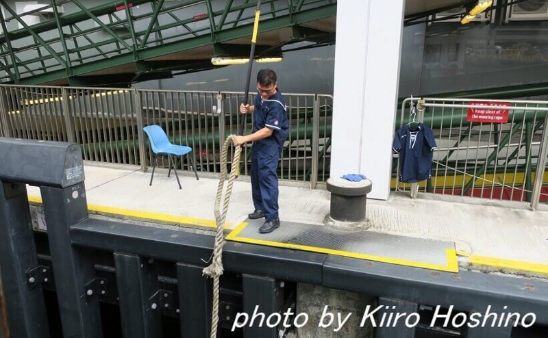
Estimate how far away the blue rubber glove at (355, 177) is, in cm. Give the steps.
Edge pixels: (341, 177), (367, 178)
Actual size ≈ 29.2 cm
Size in the image = √((367 - 341)² + (178 - 177)²) = 26 px
Focal length ≈ 400 px
Depth = focal length · actual size / size in the image = 400 · 29.2 / 26 = 449.2 cm
